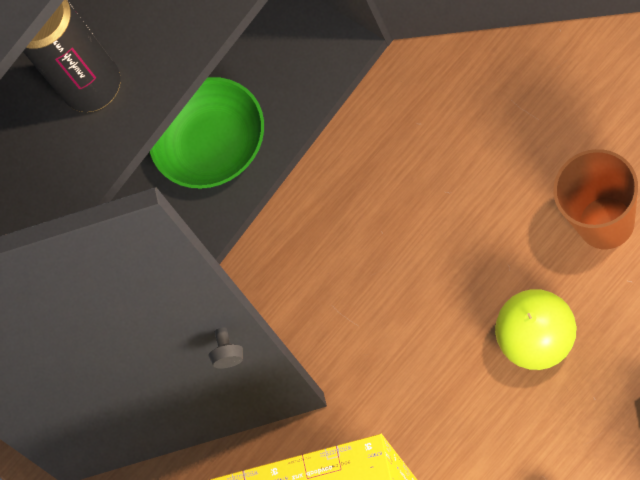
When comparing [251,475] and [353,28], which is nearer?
[251,475]

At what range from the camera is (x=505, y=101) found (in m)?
2.000

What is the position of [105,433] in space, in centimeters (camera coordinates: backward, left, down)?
(-186.7, 18.7, 16.8)

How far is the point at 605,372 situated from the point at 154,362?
413 mm

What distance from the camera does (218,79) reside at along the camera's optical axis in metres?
2.035

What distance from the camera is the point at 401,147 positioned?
2009 mm

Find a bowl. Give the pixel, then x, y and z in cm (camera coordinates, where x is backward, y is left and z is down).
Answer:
[211, 136], at (-203.9, 10.3, -9.8)

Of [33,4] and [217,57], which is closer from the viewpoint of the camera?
[33,4]

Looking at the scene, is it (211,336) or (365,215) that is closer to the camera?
(211,336)

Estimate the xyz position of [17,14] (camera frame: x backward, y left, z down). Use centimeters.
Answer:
(-155.4, 21.9, -16.3)

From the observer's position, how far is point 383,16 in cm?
200.0

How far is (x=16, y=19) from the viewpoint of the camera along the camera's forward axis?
155.3 centimetres

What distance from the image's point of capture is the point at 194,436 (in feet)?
6.321

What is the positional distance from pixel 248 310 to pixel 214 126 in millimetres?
392

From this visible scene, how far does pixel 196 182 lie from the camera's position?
6.599 ft

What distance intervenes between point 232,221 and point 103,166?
254 millimetres

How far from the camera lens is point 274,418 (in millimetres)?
1931

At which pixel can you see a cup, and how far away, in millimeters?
[598,197], 1939 millimeters

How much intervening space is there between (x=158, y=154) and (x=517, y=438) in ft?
1.436
